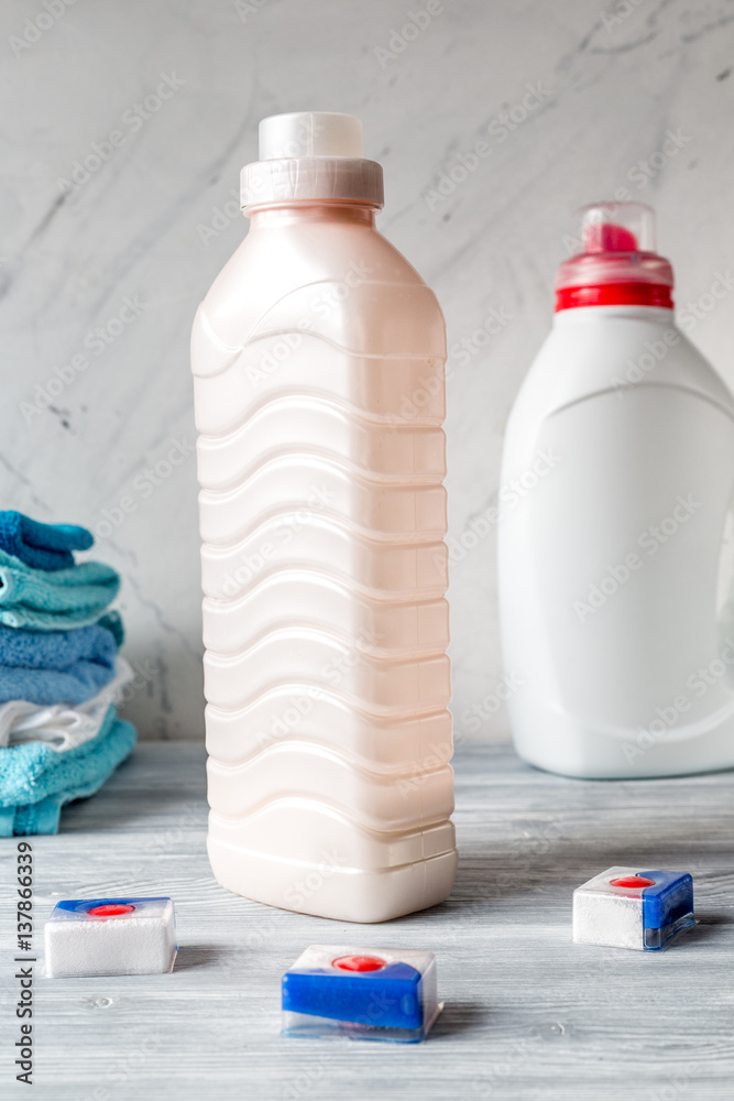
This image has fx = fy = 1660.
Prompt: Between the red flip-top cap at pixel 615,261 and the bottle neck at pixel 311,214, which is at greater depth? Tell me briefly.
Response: That would be the red flip-top cap.

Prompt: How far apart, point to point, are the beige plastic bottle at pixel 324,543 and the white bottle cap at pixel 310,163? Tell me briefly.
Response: Looks like 118 mm.

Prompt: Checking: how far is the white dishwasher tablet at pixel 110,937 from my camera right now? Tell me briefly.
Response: The camera is 480 mm from the white dishwasher tablet at pixel 110,937.

